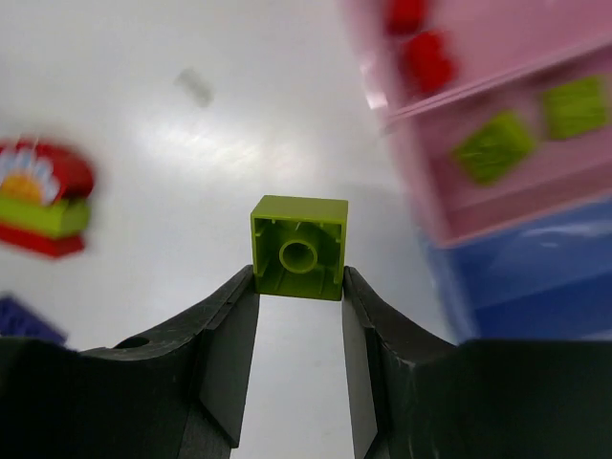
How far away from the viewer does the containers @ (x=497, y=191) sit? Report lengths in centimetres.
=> 25.8cm.
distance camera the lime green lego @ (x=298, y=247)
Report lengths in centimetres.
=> 14.1cm.
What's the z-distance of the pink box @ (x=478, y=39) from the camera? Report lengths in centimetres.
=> 24.5cm.
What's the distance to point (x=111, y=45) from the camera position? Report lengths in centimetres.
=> 27.4cm.
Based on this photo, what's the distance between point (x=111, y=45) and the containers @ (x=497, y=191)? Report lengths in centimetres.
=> 29.8cm.
